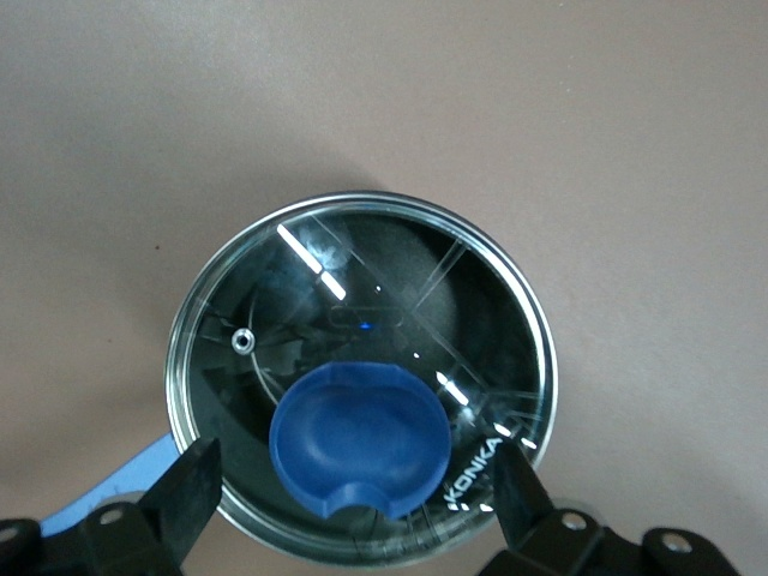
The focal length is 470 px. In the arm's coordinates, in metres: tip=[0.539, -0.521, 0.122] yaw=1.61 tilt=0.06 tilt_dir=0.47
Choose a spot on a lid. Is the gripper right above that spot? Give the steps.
Lid: at (377, 282)
Spot straight below the gripper: (358, 465)
Gap right in the picture ≈ 0.008 m
Gap up in the picture ≈ 0.057 m
Picture right, in the arm's axes = (cos(yaw), sin(yaw)) = (cos(1.61), sin(1.61)) = (-0.039, 0.999)
Picture up, in the arm's axes = (-sin(yaw), cos(yaw)) = (-0.999, -0.039)
Move = gap right * picture right + gap up * picture up = 0.008 * (-0.039, 0.999) + 0.057 * (-0.999, -0.039) = (-0.057, 0.006) m
Target = tip + move = (0.539, -0.521) + (-0.057, 0.006) = (0.482, -0.515) m
Length of the move = sqrt((-0.057)^2 + 0.006^2) = 0.057 m
Lined up (within 0.02 m)? 0.057 >= 0.02, so no
